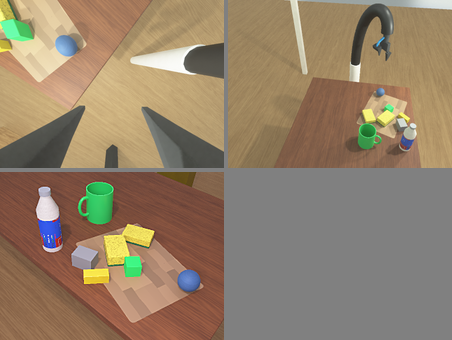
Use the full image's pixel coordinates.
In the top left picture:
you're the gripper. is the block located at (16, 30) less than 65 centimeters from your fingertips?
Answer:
yes
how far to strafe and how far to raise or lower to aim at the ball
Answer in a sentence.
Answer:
To face the ball head-on, the hand should translate 12.7 centimeters left and 9.3 centimeters up.
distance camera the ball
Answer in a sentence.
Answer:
The ball appears at a camera distance of 21.8 centimeters.
